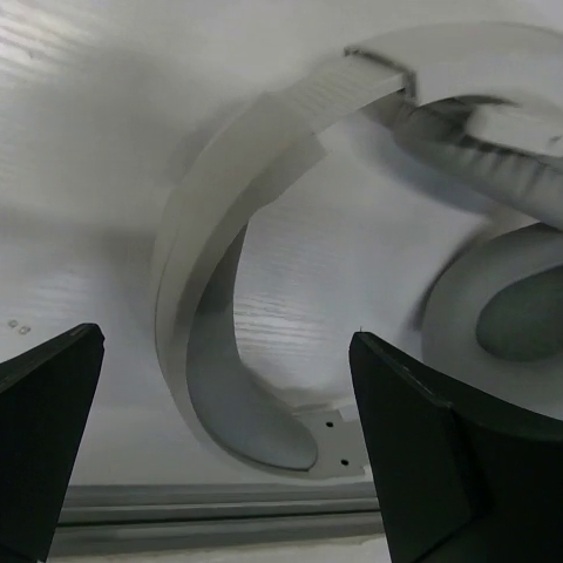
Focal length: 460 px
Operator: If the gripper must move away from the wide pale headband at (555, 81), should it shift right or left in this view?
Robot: left
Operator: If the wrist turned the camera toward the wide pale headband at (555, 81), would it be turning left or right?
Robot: right
